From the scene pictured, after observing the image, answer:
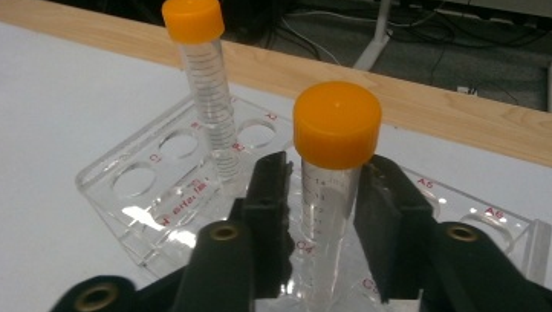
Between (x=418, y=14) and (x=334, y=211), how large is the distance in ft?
6.585

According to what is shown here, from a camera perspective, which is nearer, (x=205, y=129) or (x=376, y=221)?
(x=376, y=221)

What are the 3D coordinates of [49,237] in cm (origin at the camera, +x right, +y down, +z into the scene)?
(-13.1, 4.8, 19.7)

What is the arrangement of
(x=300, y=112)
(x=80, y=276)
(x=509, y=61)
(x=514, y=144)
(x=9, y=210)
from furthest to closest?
(x=509, y=61)
(x=514, y=144)
(x=9, y=210)
(x=80, y=276)
(x=300, y=112)

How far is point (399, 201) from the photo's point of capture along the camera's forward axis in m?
0.071

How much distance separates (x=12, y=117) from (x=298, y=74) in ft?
0.826

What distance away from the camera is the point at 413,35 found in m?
1.640

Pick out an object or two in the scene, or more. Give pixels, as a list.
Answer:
- clear rack (138, 187)

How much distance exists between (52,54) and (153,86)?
5.35 inches

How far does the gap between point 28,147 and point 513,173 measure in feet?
1.129

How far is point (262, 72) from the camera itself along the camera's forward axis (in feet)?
1.140

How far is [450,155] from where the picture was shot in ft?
0.749

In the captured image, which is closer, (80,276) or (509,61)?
(80,276)

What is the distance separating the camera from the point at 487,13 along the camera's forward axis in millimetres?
1686

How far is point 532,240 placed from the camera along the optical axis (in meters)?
0.181

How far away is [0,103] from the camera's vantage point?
11.52 inches

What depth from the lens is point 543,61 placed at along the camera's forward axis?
143.6cm

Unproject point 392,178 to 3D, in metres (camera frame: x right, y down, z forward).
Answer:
(0.029, 0.005, 0.081)
